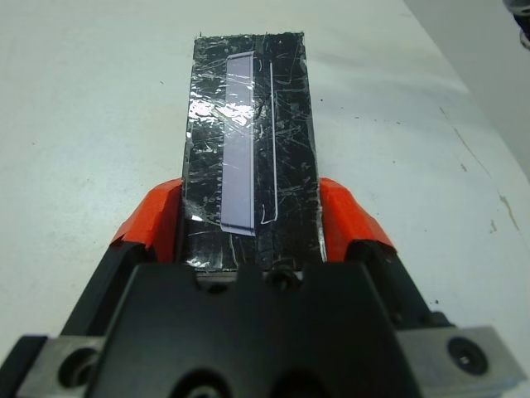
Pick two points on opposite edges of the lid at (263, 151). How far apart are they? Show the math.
True span ≈ 6.2 cm
Edge pixels: (183, 153), (315, 150)
Span in pixels = √((315 - 183)² + (153 - 150)²) = 132 px
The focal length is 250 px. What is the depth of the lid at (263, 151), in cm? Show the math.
Distance from the camera = focal length · true span / span in pixels = 250 · 6.2 / 132 = 11.7 cm
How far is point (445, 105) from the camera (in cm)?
22.5
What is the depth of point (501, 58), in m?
0.239
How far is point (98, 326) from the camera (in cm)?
6.1
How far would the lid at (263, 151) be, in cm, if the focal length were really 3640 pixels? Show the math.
Distance from the camera = focal length · true span / span in pixels = 3640 · 6.2 / 132 = 171.0 cm
